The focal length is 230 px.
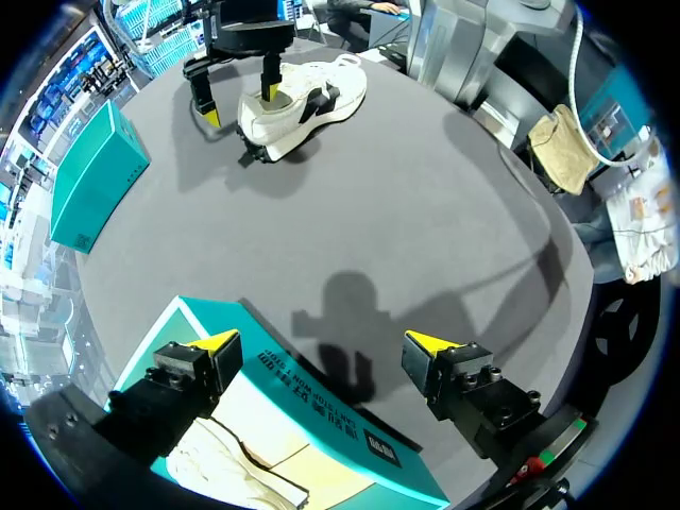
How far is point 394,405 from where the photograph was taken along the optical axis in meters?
0.258

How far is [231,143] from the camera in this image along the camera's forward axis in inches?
14.23

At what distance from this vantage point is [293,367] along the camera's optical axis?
245mm

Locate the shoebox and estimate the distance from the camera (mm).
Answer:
[319,420], 163 mm

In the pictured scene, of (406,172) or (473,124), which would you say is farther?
(473,124)

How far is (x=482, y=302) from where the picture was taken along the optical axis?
291 mm

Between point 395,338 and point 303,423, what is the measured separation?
18.0cm

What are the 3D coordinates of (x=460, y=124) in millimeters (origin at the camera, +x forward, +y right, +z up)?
(377, 280, 286)

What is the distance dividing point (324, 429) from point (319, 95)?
0.433m

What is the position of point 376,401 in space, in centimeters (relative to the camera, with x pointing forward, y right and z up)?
(26.0, 6.0, -20.3)

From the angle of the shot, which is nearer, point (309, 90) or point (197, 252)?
point (309, 90)

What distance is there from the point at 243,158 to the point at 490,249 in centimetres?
45.3

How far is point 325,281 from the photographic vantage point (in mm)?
301

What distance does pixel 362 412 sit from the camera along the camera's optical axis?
0.256m

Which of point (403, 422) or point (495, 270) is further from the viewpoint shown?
point (495, 270)

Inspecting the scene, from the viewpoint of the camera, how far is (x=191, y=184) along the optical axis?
13.45 inches

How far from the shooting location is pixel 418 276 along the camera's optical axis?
302 mm

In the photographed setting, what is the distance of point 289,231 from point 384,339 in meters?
0.201
